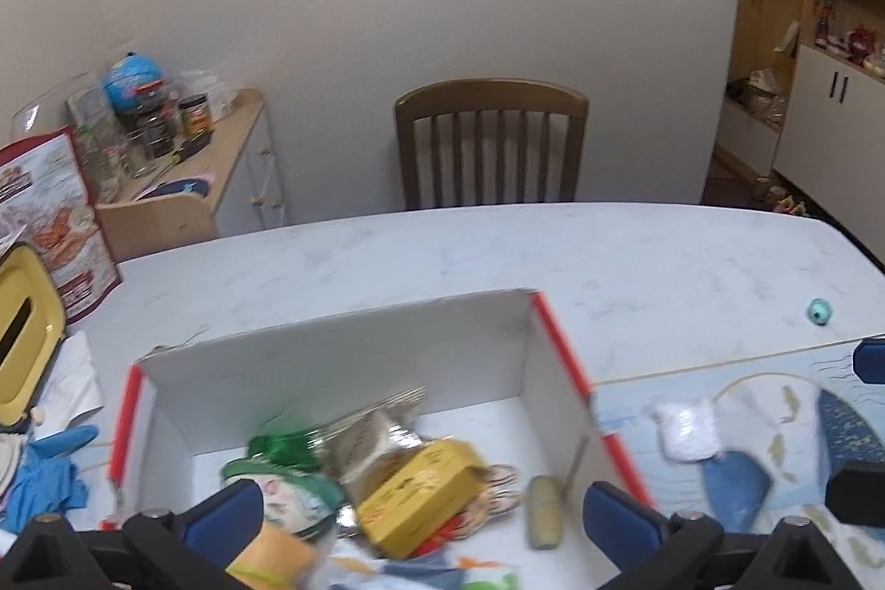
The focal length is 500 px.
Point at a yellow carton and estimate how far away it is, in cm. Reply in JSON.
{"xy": [438, 481], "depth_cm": 27.9}
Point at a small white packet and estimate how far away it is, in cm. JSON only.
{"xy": [686, 424], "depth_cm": 34.5}
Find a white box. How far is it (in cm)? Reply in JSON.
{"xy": [497, 370], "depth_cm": 36.4}
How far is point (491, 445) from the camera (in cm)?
36.1
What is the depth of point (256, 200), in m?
0.836
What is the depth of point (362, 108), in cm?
104.8
